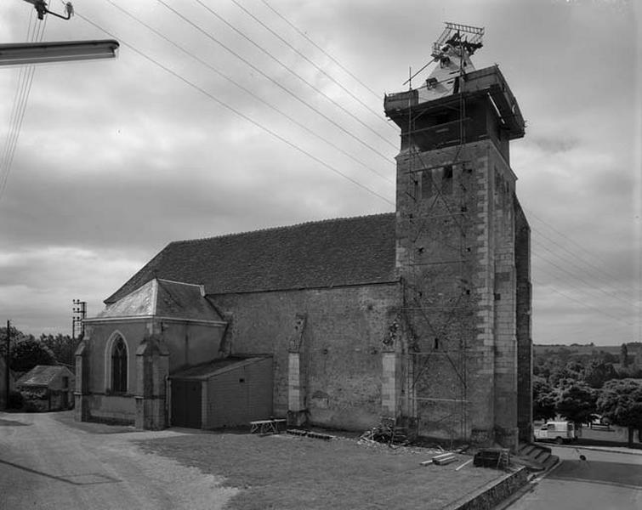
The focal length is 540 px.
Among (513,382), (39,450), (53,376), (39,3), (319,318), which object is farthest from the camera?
(53,376)

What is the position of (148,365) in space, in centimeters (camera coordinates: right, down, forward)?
(-850, 547, 2655)

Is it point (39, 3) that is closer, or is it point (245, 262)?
point (39, 3)

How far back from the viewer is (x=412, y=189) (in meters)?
26.3

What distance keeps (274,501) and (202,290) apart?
20.5 meters

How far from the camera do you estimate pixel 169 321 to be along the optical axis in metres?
28.2

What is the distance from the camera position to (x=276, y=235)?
33594 millimetres

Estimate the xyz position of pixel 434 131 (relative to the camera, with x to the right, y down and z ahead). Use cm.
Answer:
(551, -603, 2625)

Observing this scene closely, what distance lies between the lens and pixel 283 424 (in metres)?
27.0

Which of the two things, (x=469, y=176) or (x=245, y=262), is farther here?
(x=245, y=262)

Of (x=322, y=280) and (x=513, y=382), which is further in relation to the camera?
(x=322, y=280)

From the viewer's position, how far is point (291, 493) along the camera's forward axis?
14.3 meters

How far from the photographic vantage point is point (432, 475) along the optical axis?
58.2ft

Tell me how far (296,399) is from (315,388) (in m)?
1.10

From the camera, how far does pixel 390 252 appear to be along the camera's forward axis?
27.5 meters

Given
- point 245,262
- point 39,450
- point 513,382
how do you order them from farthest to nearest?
point 245,262
point 513,382
point 39,450

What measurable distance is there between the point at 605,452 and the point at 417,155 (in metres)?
20.0

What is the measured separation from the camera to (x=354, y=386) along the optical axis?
2594cm

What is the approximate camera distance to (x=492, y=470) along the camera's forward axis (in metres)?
19.3

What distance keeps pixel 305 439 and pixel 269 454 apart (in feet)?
14.8

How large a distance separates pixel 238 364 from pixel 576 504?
53.7ft

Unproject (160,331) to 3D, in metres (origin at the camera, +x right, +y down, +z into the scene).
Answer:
(-8.22, 3.89, 27.55)

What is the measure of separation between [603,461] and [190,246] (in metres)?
27.6
